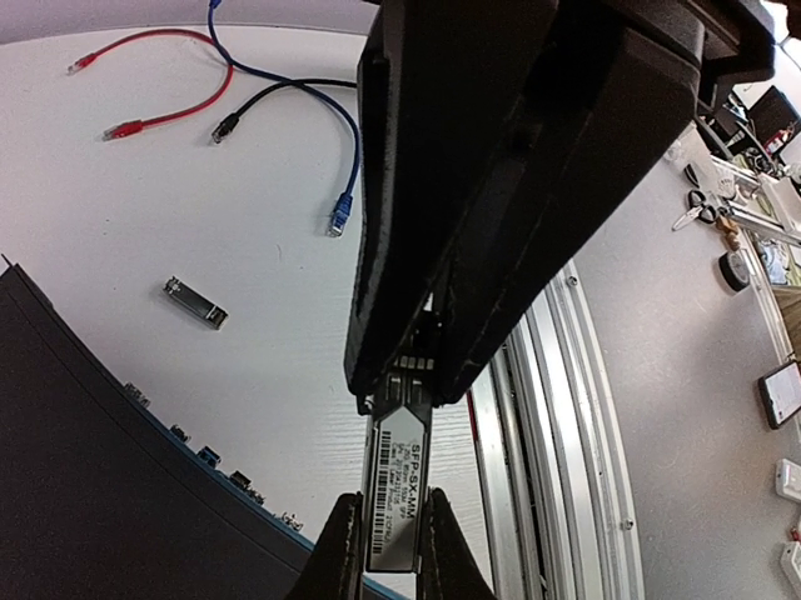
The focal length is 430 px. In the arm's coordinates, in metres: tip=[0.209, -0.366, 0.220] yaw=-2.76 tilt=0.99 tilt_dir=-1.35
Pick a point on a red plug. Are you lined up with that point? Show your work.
Red plug: pixel (123, 130)
Going straight down, the gripper lands at: (387, 512)
Gap right in the picture ≈ -0.243 m
Gap up in the picture ≈ 0.329 m
Picture right, in the arm's axes = (cos(yaw), sin(yaw)) = (cos(-2.76), sin(-2.76)) = (-0.928, -0.372)
Picture up, in the arm's axes = (-sin(yaw), cos(yaw)) = (0.372, -0.928)
Move = gap right × picture right + gap up × picture up = -0.243 × (-0.928, -0.372) + 0.329 × (0.372, -0.928) = (0.348, -0.215) m
New position = tip + move = (0.209, -0.366) + (0.348, -0.215) = (0.557, -0.581) m
Distance to move = √(0.348² + (-0.215)²) = 0.409 m
Lined up (within 0.02 m)? 0.409 ≥ 0.02, so no
